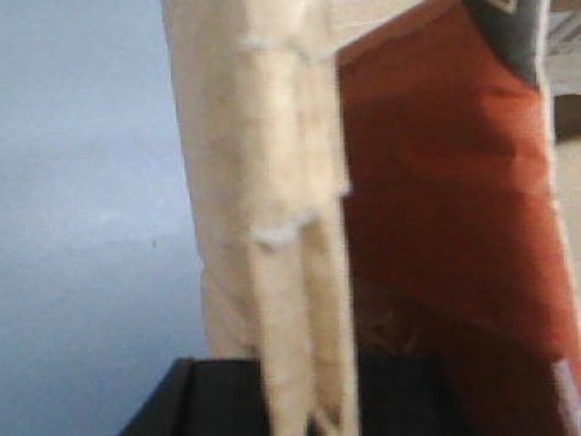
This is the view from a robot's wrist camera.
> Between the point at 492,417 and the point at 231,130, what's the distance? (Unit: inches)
2.9 in.
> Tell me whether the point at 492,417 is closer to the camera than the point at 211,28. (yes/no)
No.
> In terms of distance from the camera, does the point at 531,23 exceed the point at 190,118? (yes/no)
No.
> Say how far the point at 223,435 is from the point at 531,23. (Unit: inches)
2.7 in.
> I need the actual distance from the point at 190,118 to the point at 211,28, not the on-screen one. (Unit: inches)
2.0 in.
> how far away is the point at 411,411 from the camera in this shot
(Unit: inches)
4.0 in.
